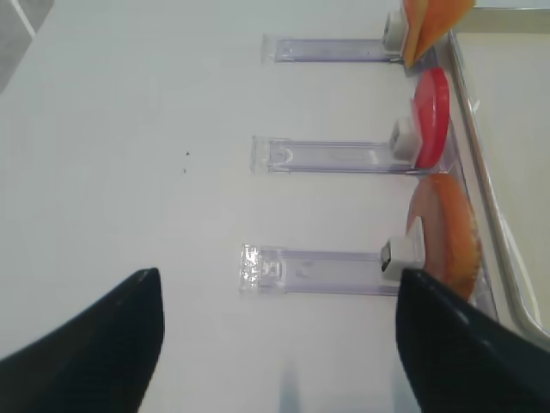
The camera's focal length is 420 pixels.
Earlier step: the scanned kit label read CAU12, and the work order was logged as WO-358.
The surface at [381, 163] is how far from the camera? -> approx. 0.382 meters
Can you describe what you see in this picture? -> Two dark gripper fingers are open above a white surface, where orange, red and brown pieces with white knobs stand at the ends of clear plastic strips beside a pale tray.
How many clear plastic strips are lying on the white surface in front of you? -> Three strips
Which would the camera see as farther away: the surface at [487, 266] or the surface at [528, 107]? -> the surface at [528, 107]
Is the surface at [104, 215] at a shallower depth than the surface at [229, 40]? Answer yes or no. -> yes
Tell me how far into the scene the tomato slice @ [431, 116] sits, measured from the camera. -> approx. 0.327 meters
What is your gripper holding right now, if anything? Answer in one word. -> Nothing
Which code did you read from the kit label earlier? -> The kit label read CAU12.
